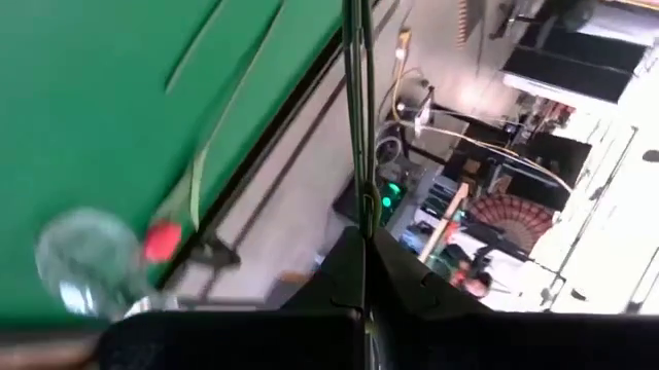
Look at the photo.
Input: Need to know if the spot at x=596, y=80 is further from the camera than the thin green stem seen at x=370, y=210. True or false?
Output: True.
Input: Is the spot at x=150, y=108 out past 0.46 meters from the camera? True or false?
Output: False.
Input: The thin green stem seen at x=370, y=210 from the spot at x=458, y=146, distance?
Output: The segment joining the thin green stem seen at x=370, y=210 and the spot at x=458, y=146 has a length of 2.97 meters.
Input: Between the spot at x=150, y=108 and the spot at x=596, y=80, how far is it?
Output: The vector from the spot at x=596, y=80 to the spot at x=150, y=108 has a length of 3.32 meters.
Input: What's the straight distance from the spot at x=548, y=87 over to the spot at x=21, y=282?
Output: In the real scene, the spot at x=548, y=87 and the spot at x=21, y=282 are separated by 3.38 meters, point to point.
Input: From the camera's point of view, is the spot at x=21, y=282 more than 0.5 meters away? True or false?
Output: False.
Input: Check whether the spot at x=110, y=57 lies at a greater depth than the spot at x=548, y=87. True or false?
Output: False.
